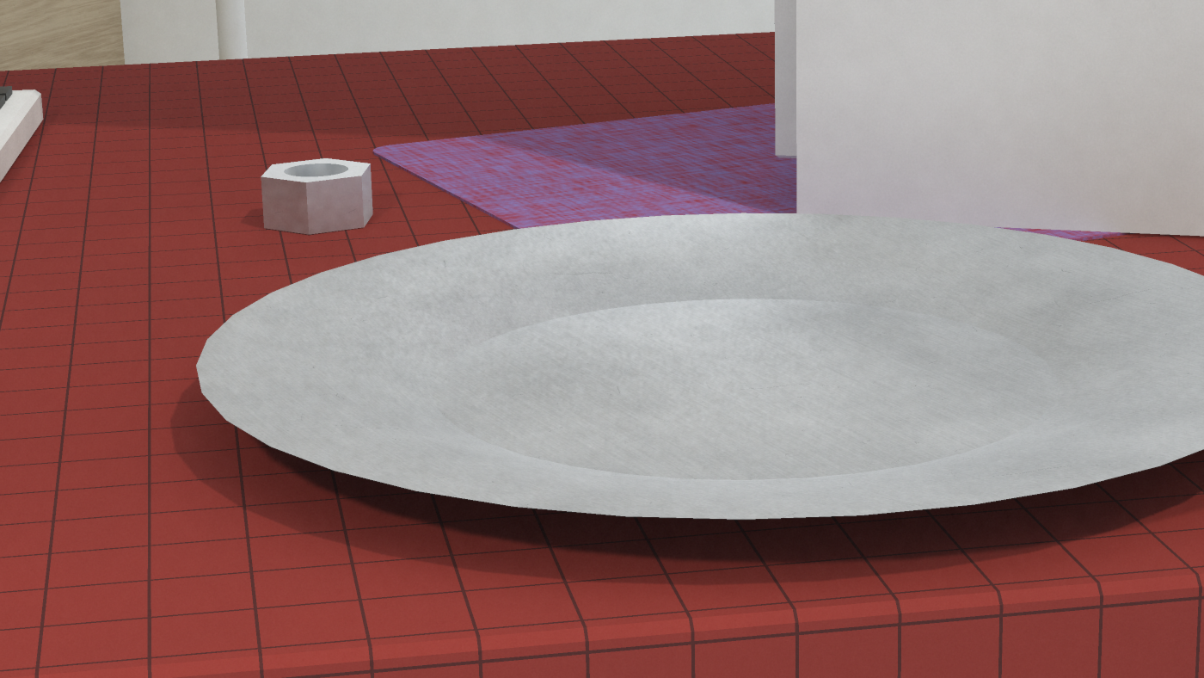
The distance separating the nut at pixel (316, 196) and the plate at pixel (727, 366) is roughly 211 mm.
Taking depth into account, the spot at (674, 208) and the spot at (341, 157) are 153 mm apart.
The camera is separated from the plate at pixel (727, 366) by 629 mm.
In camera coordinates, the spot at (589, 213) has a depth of 812 mm.
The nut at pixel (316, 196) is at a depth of 794 mm.
